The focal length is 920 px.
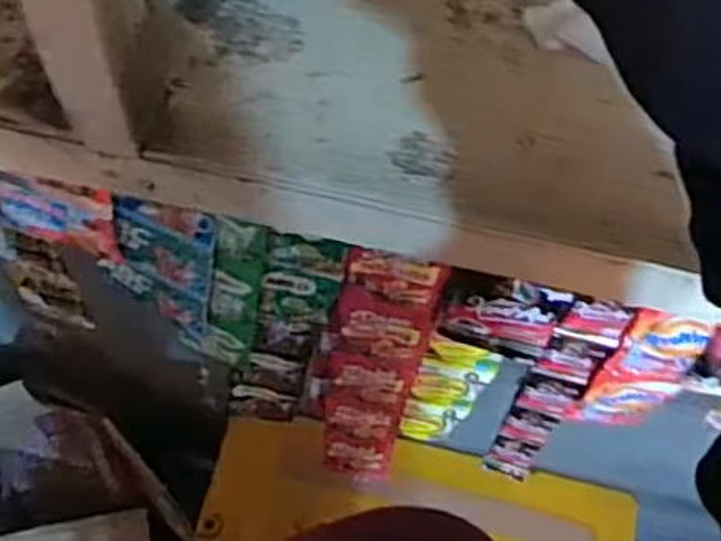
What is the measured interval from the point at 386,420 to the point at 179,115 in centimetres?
64.8

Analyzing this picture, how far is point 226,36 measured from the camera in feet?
1.59

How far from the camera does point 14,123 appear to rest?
45.5cm

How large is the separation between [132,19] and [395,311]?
46.6cm

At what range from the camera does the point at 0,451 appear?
1.74m

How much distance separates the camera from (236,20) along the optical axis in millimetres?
490

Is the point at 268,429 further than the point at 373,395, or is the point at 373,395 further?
the point at 268,429

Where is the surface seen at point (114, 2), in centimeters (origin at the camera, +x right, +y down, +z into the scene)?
(-10.0, -10.9, 37.3)

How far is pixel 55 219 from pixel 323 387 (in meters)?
0.37

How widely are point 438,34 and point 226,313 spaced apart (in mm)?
416

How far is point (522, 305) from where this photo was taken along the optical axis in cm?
72.9

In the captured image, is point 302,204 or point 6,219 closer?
point 302,204

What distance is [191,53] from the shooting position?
47.8 cm

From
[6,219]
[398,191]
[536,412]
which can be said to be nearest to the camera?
[398,191]

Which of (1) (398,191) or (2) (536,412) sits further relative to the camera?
(2) (536,412)

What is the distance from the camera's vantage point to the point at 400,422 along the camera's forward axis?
3.532 feet

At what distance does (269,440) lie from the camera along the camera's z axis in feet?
5.33

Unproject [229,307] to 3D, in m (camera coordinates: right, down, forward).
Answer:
(-0.121, 0.034, 0.846)

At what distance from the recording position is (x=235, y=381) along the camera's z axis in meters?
1.14

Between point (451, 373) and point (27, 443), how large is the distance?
1037mm

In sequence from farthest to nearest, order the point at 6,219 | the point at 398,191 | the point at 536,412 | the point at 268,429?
the point at 268,429
the point at 536,412
the point at 6,219
the point at 398,191

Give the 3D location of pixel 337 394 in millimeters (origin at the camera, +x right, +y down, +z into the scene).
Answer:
(-25, 135, 1005)

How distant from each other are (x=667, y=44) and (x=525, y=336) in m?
0.58
